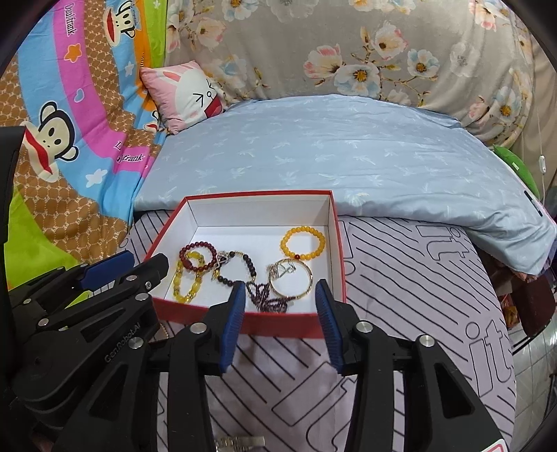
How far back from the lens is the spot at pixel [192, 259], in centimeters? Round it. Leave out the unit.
30

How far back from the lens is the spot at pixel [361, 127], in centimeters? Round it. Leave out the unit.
60

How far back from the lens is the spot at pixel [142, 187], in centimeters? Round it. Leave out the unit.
43

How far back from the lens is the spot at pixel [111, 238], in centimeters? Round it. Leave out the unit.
36

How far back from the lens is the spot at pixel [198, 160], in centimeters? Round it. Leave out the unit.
48

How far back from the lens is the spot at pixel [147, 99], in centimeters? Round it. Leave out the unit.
64

